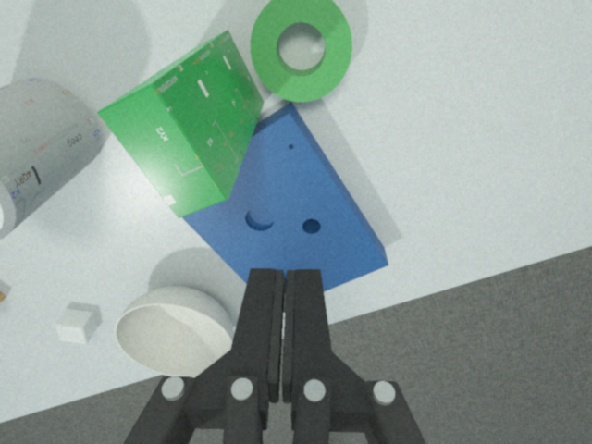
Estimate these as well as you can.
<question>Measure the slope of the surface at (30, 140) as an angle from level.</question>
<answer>90 degrees</answer>
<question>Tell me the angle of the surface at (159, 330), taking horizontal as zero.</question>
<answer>46 degrees</answer>
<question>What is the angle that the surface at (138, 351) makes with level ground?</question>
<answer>82 degrees</answer>
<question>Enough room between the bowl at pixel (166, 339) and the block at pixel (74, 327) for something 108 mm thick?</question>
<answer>no</answer>
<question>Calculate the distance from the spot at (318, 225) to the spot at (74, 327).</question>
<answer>302 mm</answer>
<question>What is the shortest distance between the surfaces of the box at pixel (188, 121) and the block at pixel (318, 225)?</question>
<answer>10 mm</answer>
